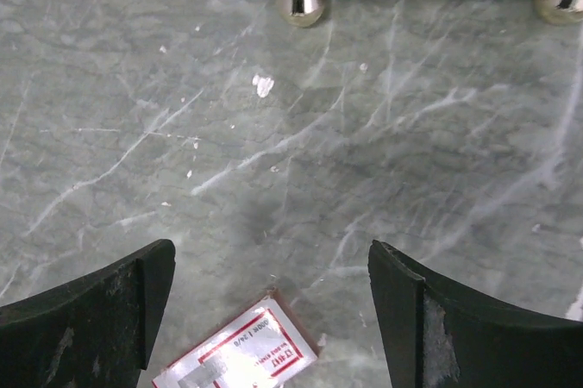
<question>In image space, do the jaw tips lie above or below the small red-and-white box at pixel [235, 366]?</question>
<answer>above</answer>
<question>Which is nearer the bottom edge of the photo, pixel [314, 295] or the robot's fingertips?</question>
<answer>pixel [314, 295]</answer>
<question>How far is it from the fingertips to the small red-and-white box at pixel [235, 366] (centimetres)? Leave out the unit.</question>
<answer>6.4</answer>
